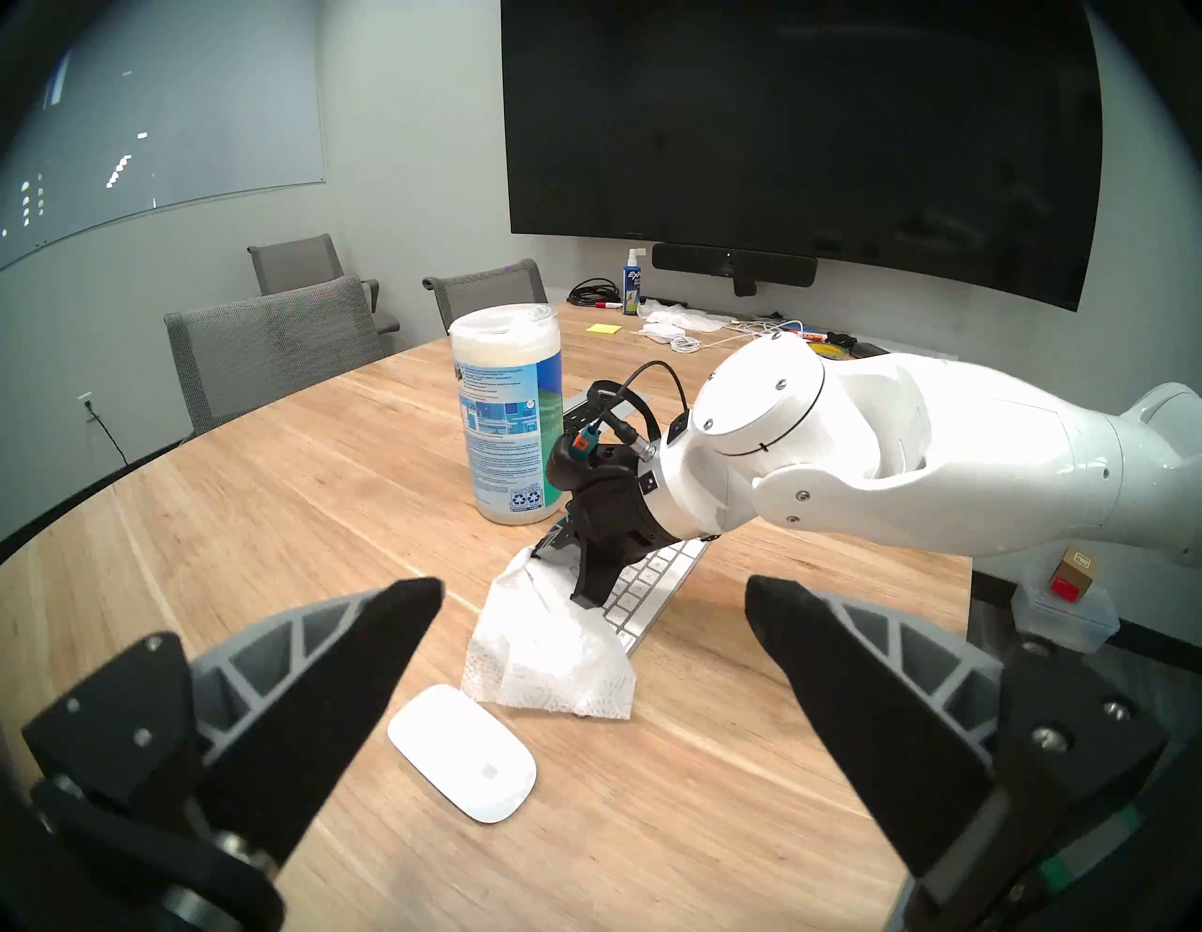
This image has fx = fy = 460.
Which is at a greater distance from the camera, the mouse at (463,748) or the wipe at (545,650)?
wipe
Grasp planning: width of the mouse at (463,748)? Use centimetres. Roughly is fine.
6
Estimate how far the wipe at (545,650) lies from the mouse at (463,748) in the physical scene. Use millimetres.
93
